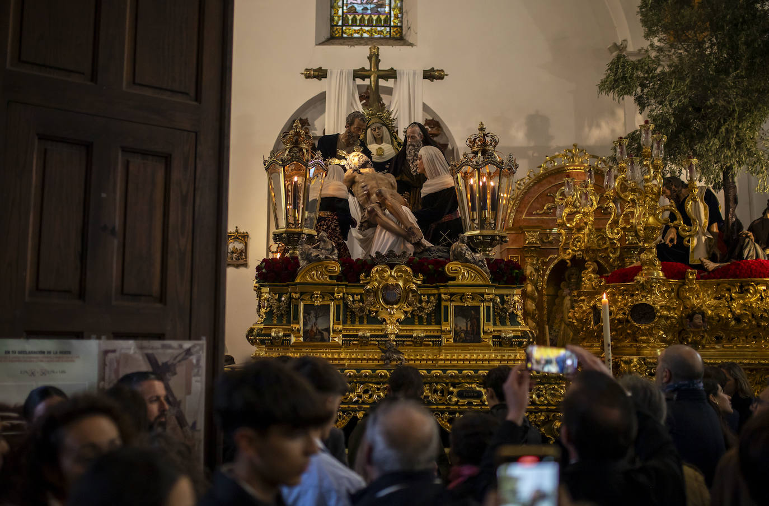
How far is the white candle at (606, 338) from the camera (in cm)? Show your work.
Edge pixels: (604, 292), (609, 371)
Actual span: about 38.6 cm
Apparent span = sqrt((609 - 604)^2 + (371 - 292)^2) = 79 px
Focal length: about 730 px
Depth = focal length * actual span / apparent span = 730 * 38.6 / 79 = 356.7 cm
